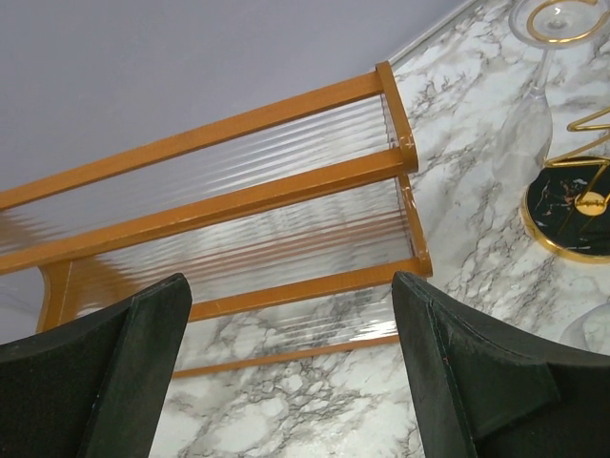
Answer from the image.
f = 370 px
The surface at (332, 104) sits 13 in from the camera.
The surface at (235, 400) sits 21 in from the camera.
The surface at (99, 42) sits 18 in from the camera.
The surface at (590, 291) sits 18 in from the camera.
The surface at (487, 429) sits 3 in from the camera.
The surface at (71, 405) sits 3 in from the camera.
The distance from the camera to the surface at (546, 410) is 2 in.
